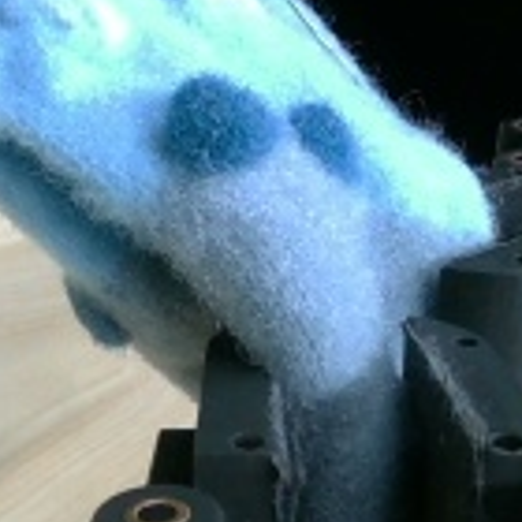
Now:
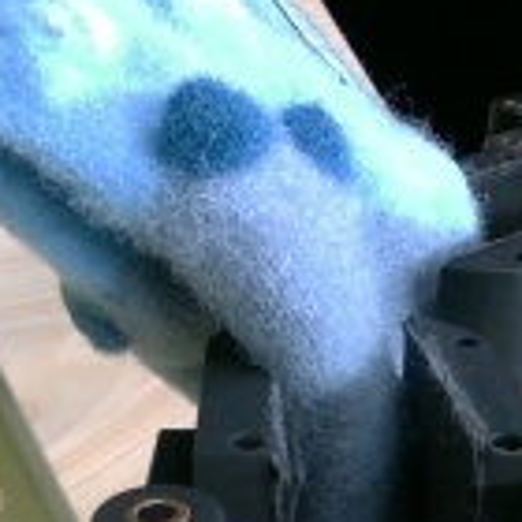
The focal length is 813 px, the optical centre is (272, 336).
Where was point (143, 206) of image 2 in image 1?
moved
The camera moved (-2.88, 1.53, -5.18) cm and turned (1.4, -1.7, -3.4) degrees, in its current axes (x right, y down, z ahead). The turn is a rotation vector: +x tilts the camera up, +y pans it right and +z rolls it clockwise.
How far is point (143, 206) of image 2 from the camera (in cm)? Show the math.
Match in image 1: it moved, so can't triangulate
Depth ≈ 8.3 cm
